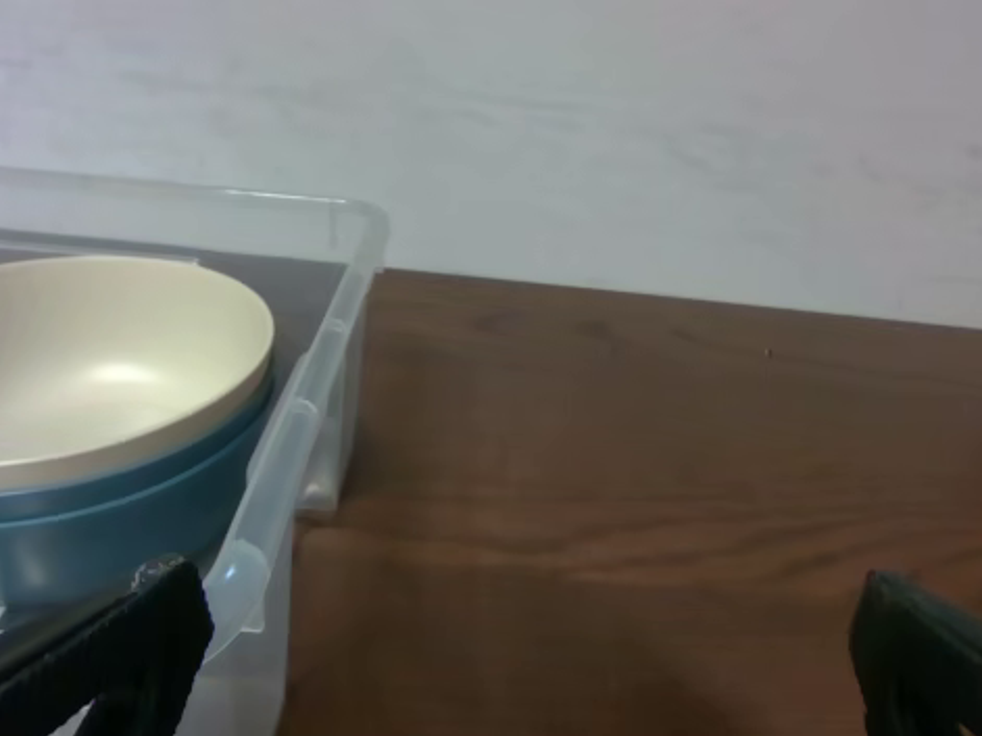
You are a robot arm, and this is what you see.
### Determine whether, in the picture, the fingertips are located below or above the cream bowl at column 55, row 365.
below

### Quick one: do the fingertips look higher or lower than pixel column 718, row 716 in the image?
higher

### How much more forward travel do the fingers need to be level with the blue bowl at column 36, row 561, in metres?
0.100 m

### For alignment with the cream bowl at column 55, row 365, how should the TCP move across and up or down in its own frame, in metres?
0.218 m to the left, 0.056 m down

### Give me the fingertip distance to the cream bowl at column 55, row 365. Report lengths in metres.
0.310 m

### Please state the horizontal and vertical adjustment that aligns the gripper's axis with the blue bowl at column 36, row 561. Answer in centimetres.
15.8 cm to the left, 7.6 cm down

